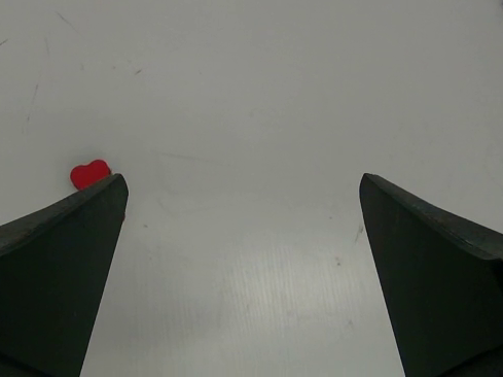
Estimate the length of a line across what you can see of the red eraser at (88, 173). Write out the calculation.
Real size ≈ 3.8 cm
Edges: (71, 182), (106, 164)
Size in the image = √((106 - 71)² + (182 - 164)²) = 39 px
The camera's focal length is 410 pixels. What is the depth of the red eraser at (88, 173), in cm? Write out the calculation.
Depth = focal length · real size / size in the image = 410 · 3.8 / 39 = 39.9 cm
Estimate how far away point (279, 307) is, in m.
0.411
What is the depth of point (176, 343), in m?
0.387
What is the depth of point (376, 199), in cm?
13.2
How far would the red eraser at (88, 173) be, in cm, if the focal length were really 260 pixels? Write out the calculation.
Depth = focal length · real size / size in the image = 260 · 3.8 / 39 = 25.3 cm
